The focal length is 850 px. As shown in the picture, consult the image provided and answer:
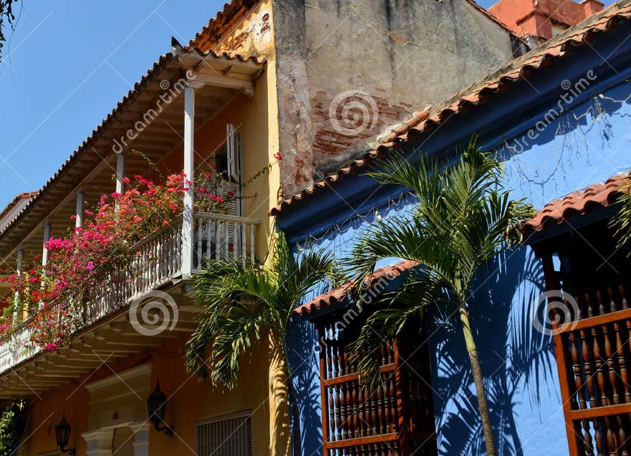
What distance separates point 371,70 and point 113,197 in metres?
3.83

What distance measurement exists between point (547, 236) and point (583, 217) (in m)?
0.32

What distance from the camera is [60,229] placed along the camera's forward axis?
50.1 feet

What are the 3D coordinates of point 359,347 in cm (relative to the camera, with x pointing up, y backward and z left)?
(-103, -738, -37)

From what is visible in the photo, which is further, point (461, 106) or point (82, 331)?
point (82, 331)

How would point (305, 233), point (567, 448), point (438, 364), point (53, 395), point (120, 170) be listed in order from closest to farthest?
1. point (567, 448)
2. point (438, 364)
3. point (305, 233)
4. point (120, 170)
5. point (53, 395)

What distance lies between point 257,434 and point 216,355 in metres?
1.36

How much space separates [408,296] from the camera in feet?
23.5

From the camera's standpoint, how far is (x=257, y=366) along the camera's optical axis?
9655mm

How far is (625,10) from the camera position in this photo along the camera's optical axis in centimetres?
618

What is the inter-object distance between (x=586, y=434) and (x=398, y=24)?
7685 mm

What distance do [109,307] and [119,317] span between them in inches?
18.9

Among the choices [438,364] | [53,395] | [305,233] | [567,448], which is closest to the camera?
[567,448]

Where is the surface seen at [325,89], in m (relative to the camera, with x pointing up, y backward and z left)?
(1.77, -10.89, -0.12)

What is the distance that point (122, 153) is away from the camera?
1172 centimetres

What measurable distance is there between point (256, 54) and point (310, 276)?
3.53 meters

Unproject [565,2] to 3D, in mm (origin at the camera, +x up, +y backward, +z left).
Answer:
(4006, -15445, -4422)

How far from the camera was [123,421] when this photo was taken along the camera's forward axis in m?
12.7

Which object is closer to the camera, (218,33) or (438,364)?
(438,364)

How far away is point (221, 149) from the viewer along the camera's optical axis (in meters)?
11.7

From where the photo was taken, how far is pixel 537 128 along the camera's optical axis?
23.3 ft

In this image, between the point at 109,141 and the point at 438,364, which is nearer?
the point at 438,364

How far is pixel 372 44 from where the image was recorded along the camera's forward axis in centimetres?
1170
